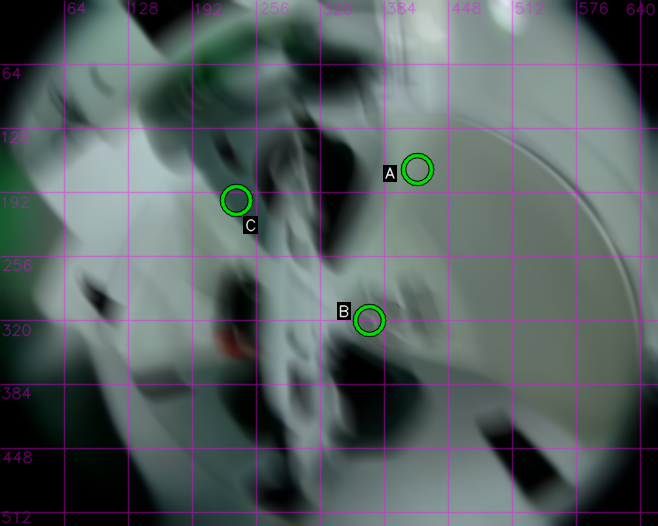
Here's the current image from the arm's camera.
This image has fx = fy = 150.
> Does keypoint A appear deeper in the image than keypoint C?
Yes.
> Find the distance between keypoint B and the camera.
Estimated at 20.9 cm.
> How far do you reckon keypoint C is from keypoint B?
Best guess: 21.0 cm.
